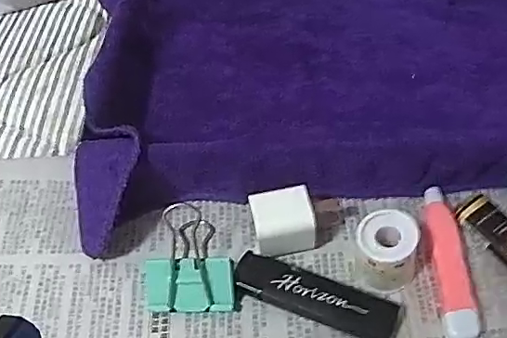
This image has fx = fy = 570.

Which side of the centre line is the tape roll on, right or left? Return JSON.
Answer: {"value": "right"}
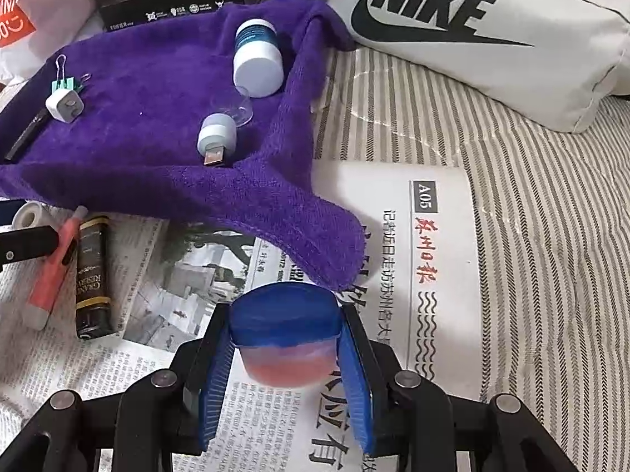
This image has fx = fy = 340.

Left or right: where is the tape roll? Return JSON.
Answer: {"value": "left"}
